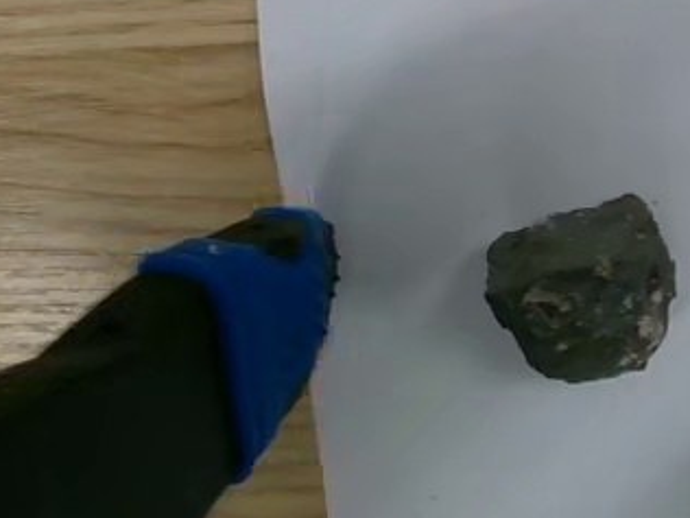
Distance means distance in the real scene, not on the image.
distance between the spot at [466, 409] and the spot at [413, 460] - 1.2 cm
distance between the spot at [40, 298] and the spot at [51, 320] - 0.4 cm
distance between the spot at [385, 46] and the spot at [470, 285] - 3.4 cm
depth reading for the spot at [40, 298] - 13.3 cm
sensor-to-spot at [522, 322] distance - 9.7 cm
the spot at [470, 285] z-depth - 11.9 cm
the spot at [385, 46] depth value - 10.9 cm
